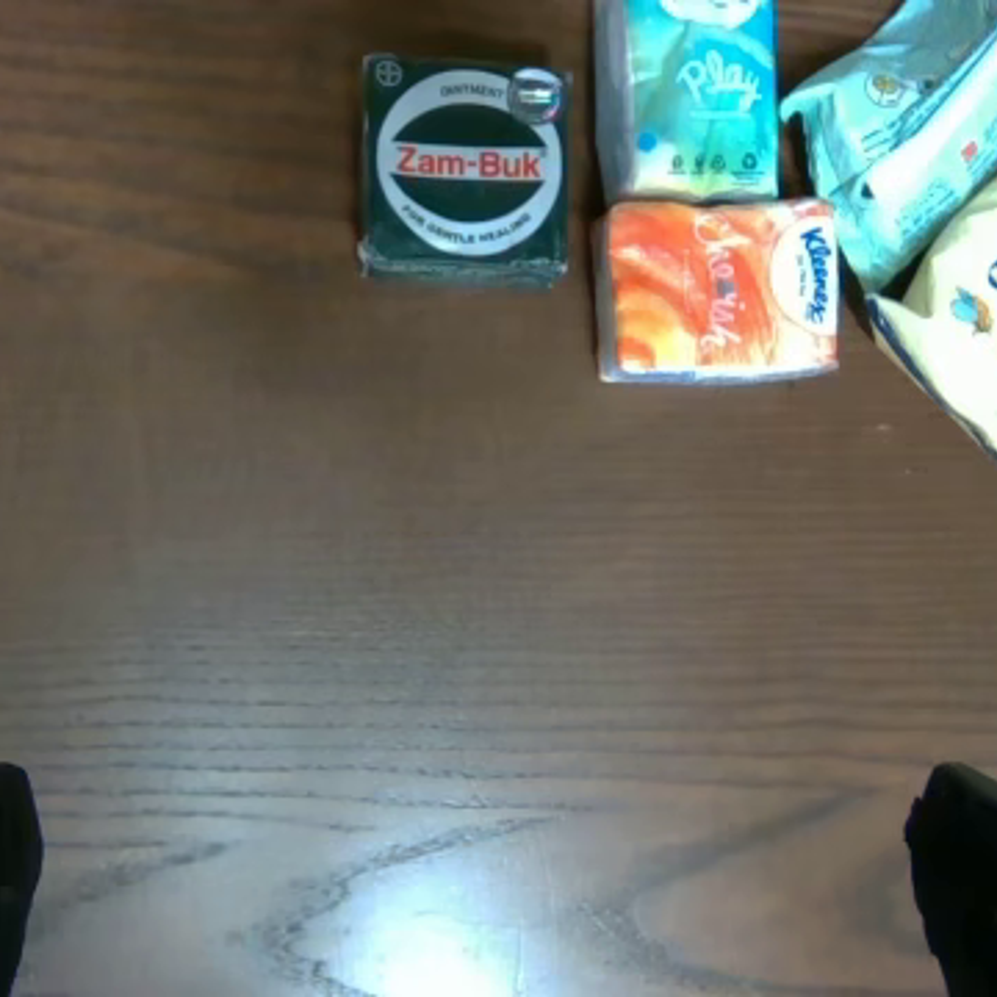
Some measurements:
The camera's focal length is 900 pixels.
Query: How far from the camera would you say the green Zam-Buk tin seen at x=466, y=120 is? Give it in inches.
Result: 10.6 inches, roughly.
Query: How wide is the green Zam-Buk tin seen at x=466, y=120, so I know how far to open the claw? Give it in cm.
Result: The green Zam-Buk tin seen at x=466, y=120: about 6.1 centimeters.
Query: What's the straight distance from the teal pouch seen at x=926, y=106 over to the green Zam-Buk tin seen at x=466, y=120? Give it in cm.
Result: approx 13.9 centimeters
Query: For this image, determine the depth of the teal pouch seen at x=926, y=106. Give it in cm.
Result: 27.0 centimeters, roughly.
